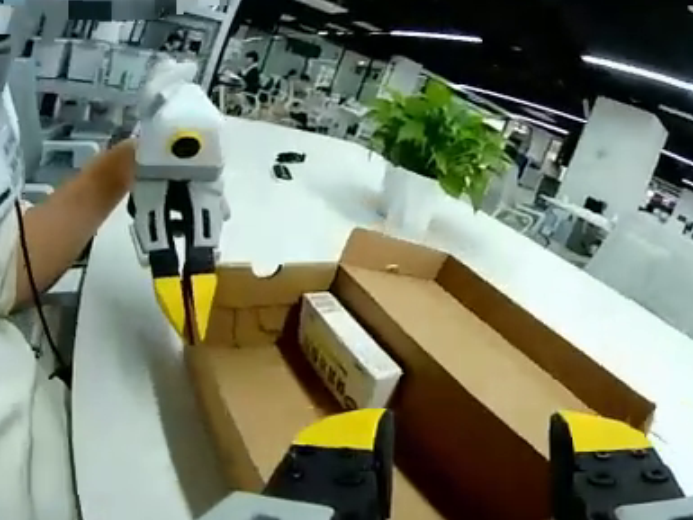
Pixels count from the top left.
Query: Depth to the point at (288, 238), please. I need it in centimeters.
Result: Depth: 62.8 cm.
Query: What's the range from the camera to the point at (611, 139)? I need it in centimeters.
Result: Roughly 409.7 cm from the viewpoint.
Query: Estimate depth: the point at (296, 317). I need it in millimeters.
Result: 370 mm or so.
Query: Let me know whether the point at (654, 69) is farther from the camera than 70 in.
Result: yes
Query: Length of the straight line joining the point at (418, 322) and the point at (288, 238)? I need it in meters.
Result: Looks like 0.358 m.
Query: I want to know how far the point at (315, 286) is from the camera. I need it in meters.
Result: Looks like 0.367 m.
